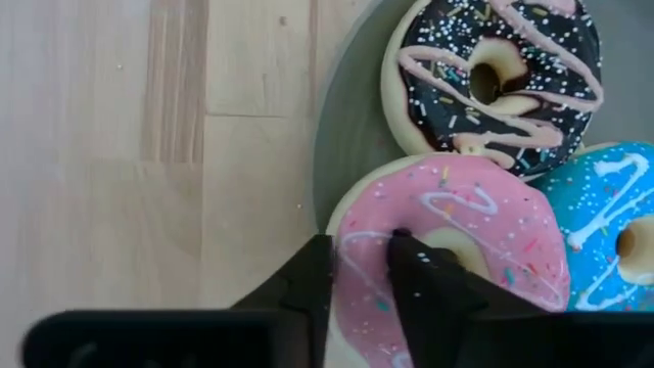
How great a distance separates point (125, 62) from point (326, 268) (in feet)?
0.418

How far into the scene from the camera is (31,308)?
0.458ft

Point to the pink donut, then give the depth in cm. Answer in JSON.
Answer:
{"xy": [450, 245], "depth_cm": 9.6}

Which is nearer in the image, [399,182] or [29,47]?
[399,182]

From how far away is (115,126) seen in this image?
0.140 metres

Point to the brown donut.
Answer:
(493, 72)

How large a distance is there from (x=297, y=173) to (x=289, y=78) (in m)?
0.042

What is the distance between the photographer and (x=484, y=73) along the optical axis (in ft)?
0.439

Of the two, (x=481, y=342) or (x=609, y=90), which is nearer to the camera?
(x=481, y=342)

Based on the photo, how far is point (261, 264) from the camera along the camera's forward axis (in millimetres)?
146

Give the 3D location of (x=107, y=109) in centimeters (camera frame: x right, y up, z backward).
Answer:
(-9.4, 3.2, -14.0)

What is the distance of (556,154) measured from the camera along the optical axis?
118 mm

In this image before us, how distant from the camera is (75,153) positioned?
139 millimetres

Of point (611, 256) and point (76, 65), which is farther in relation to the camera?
point (76, 65)

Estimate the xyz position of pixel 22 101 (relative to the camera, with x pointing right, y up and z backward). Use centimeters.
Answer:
(-12.8, 3.5, -13.7)

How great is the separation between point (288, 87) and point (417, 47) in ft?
0.186

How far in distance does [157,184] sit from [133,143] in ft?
0.066

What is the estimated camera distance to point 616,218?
0.372ft

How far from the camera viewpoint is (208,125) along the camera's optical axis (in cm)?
14.3
